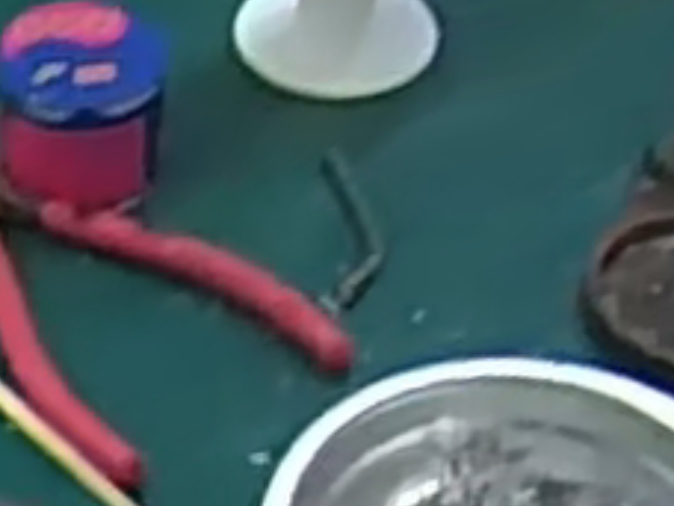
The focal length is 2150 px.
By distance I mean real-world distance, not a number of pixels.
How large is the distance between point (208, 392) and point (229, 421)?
0.53 inches

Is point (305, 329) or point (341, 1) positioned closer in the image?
point (305, 329)

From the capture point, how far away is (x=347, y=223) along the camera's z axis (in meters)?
0.654

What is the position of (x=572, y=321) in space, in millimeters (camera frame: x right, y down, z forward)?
(68, 20, 634)

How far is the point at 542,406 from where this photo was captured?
0.552 m

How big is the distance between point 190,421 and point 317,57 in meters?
0.162

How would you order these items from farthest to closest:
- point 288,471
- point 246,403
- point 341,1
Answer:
1. point 341,1
2. point 246,403
3. point 288,471

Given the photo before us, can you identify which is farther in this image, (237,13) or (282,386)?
(237,13)

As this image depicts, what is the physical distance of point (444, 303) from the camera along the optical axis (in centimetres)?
63.5

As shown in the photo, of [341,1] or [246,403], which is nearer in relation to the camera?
[246,403]

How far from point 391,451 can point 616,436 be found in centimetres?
5.7

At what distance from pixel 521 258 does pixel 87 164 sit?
0.135m

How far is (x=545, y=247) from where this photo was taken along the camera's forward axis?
66.5 centimetres

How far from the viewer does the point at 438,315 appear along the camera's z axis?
63.1cm

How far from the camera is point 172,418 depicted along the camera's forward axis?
59.2 centimetres

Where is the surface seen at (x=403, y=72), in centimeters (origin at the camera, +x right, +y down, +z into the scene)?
(2.2, -6.0, 71.7)

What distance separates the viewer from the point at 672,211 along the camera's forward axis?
65.8cm

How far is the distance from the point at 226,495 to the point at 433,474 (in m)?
0.056

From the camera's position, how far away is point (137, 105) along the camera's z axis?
2.068 ft

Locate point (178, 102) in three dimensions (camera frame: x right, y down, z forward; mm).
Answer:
(-52, -50, 708)

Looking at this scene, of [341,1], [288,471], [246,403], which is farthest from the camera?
[341,1]

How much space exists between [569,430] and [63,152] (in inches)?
7.16

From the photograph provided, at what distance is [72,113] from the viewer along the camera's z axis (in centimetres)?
62.3
